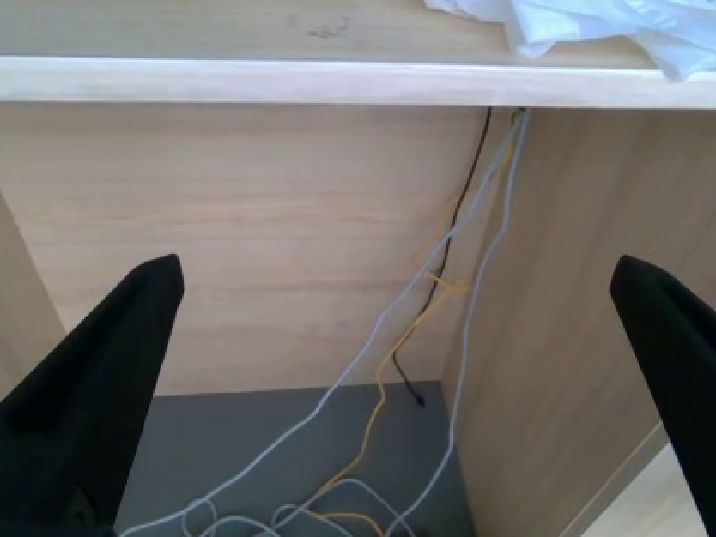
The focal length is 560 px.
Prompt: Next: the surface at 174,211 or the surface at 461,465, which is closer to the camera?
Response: the surface at 174,211

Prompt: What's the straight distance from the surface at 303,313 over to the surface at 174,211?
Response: 30.0 cm

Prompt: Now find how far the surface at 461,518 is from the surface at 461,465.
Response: 9.9 cm

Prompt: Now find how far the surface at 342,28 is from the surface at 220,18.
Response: 5.1 cm

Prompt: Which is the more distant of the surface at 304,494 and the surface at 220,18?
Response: the surface at 304,494

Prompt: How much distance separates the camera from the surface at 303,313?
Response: 102.6 cm

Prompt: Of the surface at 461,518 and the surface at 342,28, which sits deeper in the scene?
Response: the surface at 461,518

